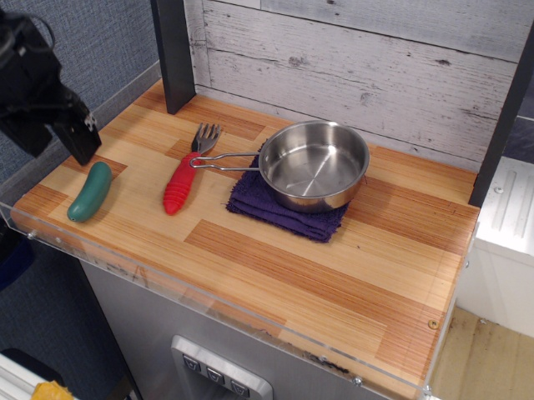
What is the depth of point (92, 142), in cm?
41.0
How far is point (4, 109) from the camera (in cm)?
39.8
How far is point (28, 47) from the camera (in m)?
0.36
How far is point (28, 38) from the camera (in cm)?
35.7
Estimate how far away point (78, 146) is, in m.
0.39
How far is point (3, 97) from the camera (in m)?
0.37
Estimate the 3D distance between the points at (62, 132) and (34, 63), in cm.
5.2
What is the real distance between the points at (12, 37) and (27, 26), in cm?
1.5
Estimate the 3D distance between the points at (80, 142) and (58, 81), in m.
0.05
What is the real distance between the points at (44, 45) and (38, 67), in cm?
1.7
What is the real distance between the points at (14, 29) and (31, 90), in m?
0.04
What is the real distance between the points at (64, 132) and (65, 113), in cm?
1.4
